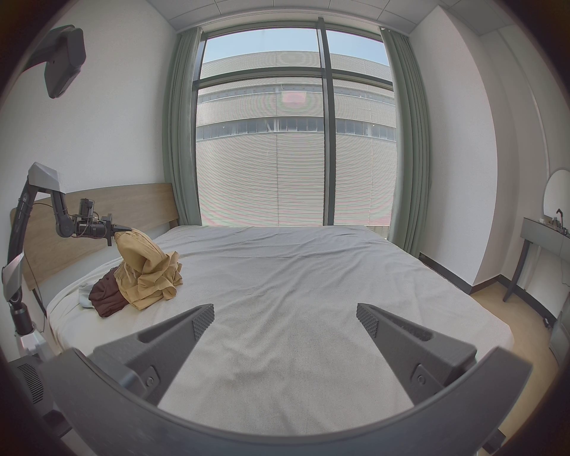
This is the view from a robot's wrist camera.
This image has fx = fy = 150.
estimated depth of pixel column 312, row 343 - 1.1 ft
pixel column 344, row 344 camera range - 1.0 ft
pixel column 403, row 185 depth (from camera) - 4.2 ft
